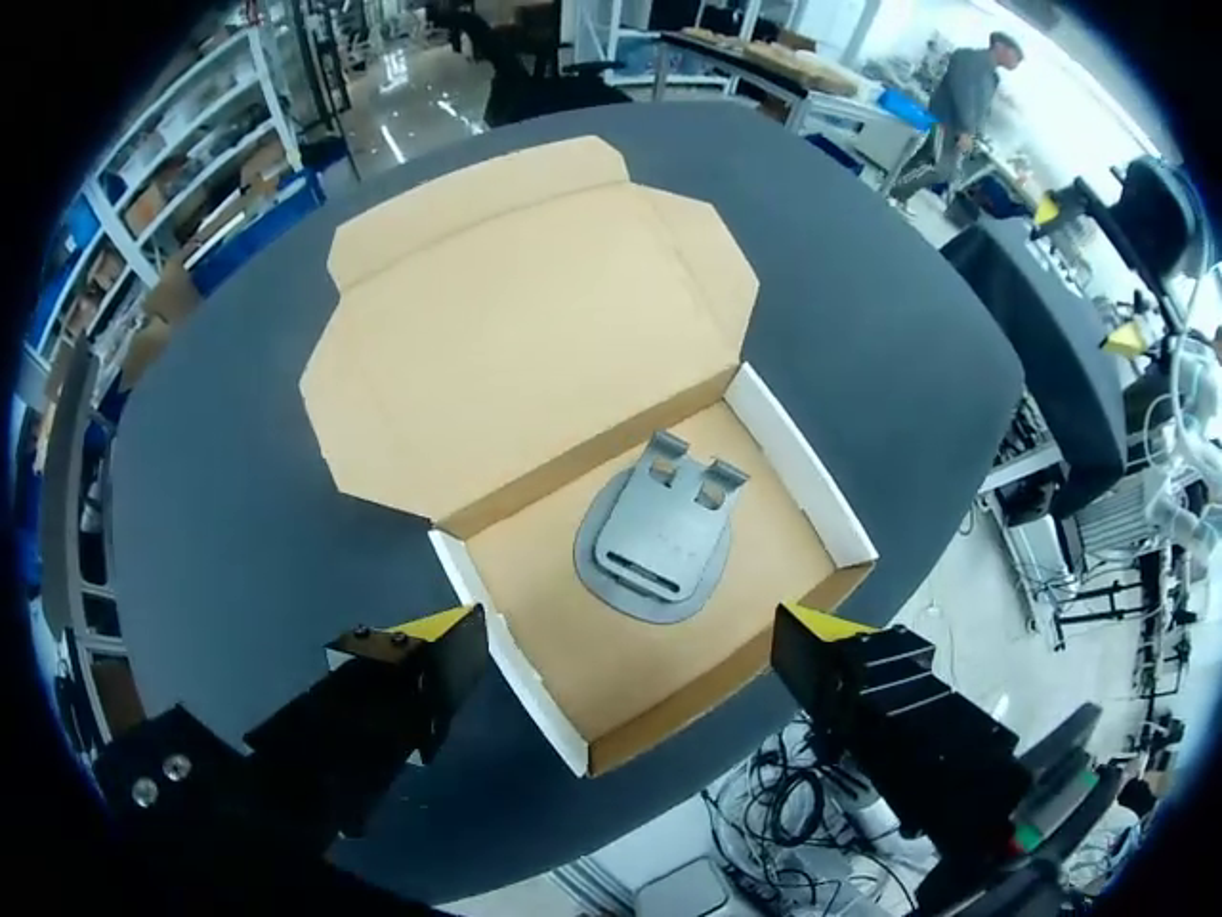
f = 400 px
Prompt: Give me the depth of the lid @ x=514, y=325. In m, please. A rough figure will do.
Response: Its depth is about 0.20 metres.

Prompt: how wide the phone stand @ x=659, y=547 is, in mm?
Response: Maybe 87 millimetres.

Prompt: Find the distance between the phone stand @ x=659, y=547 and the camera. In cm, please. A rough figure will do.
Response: I'd estimate 22 centimetres.

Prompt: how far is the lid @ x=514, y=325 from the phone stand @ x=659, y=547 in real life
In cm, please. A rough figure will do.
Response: About 14 centimetres.

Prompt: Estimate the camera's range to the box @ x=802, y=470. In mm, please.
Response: About 234 millimetres from the camera.

